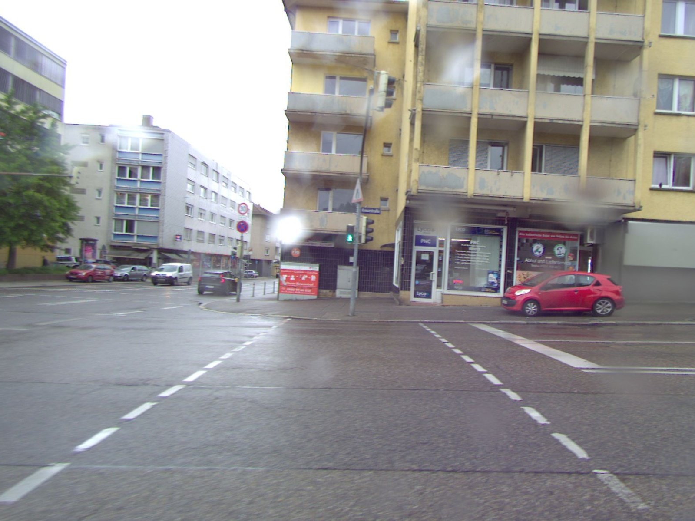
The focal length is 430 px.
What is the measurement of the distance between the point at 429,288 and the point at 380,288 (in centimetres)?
582

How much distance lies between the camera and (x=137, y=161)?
46.6 m

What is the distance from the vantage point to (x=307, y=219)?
2200cm

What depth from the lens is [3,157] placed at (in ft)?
102

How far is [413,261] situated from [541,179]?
18.7 ft

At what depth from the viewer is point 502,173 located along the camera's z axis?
612 inches

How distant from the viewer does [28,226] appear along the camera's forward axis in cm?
2971

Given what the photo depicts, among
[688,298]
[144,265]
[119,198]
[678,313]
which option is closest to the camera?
[678,313]

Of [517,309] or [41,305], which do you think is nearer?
[517,309]

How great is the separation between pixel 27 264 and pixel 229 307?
104ft

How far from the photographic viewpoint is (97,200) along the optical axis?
4697cm

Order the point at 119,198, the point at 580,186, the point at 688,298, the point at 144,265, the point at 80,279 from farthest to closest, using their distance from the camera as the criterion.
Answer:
1. the point at 144,265
2. the point at 119,198
3. the point at 80,279
4. the point at 688,298
5. the point at 580,186

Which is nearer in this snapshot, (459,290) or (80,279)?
(459,290)

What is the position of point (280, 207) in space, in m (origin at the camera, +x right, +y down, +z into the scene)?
(-3.55, -2.74, 23.14)

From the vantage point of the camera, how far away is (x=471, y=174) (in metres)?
15.5

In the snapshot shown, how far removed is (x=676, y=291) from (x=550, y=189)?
7221 mm

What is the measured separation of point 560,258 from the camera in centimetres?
1760

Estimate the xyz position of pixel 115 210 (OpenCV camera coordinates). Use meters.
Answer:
(-24.36, -5.05, 46.42)

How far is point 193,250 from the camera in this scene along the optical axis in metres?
55.2

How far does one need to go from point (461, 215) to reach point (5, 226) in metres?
29.4

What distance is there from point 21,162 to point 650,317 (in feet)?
115

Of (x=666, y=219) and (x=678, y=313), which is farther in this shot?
(x=666, y=219)

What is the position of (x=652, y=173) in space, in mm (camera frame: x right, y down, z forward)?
(12601, -3463, 17054)
